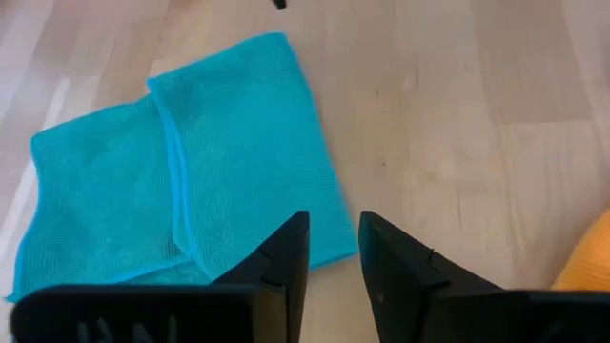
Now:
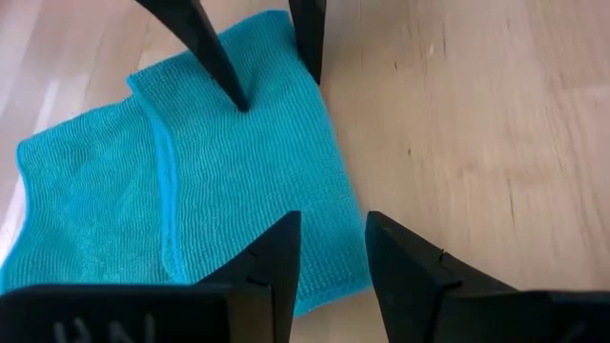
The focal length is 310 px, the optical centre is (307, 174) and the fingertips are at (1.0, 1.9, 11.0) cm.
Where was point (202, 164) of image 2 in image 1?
[210, 159]
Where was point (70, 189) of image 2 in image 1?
[83, 178]
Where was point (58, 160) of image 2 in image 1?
[72, 152]
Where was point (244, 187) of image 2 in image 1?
[249, 178]
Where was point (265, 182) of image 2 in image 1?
[268, 175]
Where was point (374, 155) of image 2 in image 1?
[356, 164]
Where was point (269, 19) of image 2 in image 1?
[272, 40]
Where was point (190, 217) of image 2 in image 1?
[200, 203]
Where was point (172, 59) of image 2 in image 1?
[188, 67]
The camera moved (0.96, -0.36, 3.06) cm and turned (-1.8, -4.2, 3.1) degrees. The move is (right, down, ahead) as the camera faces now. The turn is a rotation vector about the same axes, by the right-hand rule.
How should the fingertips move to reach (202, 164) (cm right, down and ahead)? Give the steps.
Same point in image 1: (210, 159)
Lens distortion: small
Corrected for the turn = (210, 159) rotated by (1.8, 4.2, -3.1) degrees = (233, 154)
Disparity in x = 233 − 202 = 31 px
Pixels from centre = 233 − 307 = -74 px
Depth = (focal length × move right − pixels from centre × move ahead) ÷ disparity = (310 × 0.96 − (-74) × 3.06) ÷ 31 = (297.6 − (-226.44)) ÷ 31 = 524.04 ÷ 31 = 16.9 cm
Right of the camera = (x − centre x) × depth ÷ focal length = (202 − 307) × 16.9 ÷ 310 = -5.7 cm
Down from the camera = (y − centre y) × depth ÷ focal length = (164 − 174) × 16.9 ÷ 310 = -0.5 cm
Offset = (right, down, depth) − fingertips = (-5.7, -0.5, 16.9) − (1.0, 1.9, 11.0) = (-6.7, -2.4, 5.9) cm
Between the fingers? no
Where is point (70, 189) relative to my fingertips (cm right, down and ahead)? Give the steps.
Same point in image 1: (83, 178)
Lens distortion: small
Corrected for the turn = (83, 178) rotated by (1.8, 4.2, -3.1) degrees = (116, 179)
Disparity in x = 116 − 70 = 46 px
Pixels from centre = 116 − 307 = -191 px
Depth = (focal length × move right − pixels from centre × move ahead) ÷ disparity = (310 × 0.96 − (-191) × 3.06) ÷ 46 = (297.6 − (-584.46)) ÷ 46 = 882.06 ÷ 46 = 19.2 cm
Right of the camera ≈ -14.9 cm
Down from the camera ≈ 0.9 cm
Offset = (right, down, depth) − fingertips = (-14.9, 0.9, 19.2) − (1.0, 1.9, 11.0) = (-15.9, -1.0, 8.2) cm
Between the fingers? no
